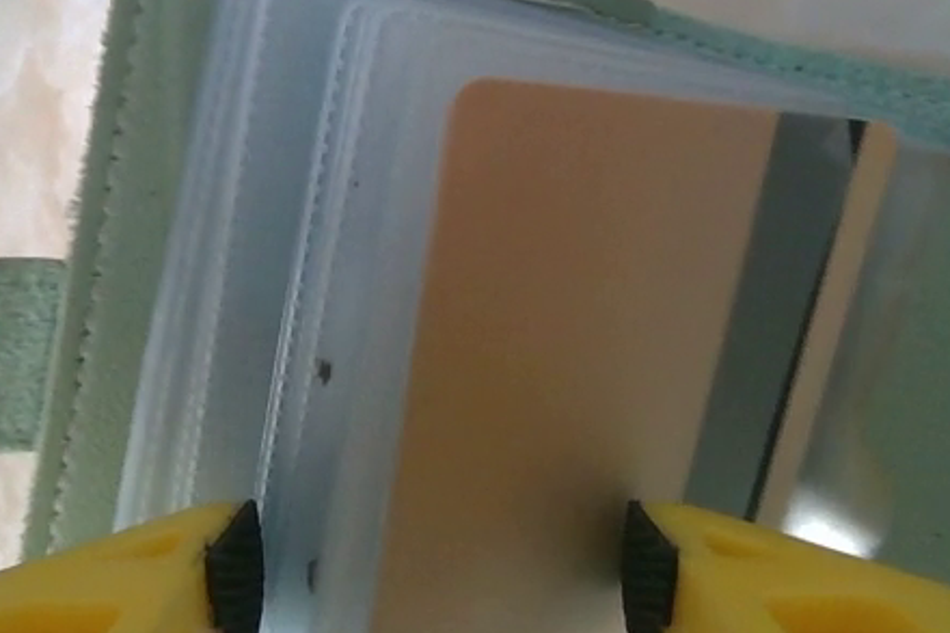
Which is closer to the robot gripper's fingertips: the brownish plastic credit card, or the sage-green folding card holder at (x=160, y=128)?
the brownish plastic credit card
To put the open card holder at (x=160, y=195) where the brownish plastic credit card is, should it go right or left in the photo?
right
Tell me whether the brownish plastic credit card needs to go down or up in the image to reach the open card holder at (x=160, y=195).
up
